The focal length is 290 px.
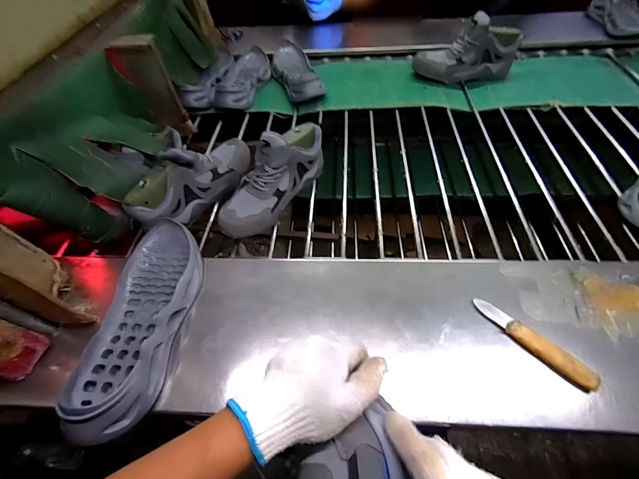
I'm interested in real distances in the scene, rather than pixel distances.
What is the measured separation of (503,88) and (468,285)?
71.8 cm

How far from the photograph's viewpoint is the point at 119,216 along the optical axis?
0.57m

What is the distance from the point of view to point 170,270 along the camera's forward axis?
0.50 m

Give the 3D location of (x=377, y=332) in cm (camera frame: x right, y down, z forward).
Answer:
(8.6, 13.7, 43.3)

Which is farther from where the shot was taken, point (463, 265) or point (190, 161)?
point (190, 161)

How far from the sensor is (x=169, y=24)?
2.738 ft

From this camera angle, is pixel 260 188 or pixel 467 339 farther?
pixel 260 188

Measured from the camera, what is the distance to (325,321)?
1.481ft

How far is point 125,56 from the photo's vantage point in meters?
0.62

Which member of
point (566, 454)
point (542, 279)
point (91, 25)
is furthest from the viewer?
point (566, 454)

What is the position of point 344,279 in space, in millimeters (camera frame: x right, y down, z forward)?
(41, 65, 481)

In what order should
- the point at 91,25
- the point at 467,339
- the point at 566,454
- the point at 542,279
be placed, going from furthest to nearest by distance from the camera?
the point at 566,454 → the point at 91,25 → the point at 542,279 → the point at 467,339

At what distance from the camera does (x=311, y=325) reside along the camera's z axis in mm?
450

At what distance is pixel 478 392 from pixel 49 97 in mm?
812

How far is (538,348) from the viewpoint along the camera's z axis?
0.40m

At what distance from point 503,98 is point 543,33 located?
1.993ft

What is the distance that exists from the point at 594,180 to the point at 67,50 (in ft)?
3.61

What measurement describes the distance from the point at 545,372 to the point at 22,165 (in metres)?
0.82

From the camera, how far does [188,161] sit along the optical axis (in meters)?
0.55

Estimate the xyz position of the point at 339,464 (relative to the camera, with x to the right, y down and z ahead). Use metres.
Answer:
(0.018, 0.206, 0.269)

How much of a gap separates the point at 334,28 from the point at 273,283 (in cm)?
126.8

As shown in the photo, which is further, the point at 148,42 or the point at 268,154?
the point at 148,42

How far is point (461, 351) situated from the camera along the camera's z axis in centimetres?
41.1
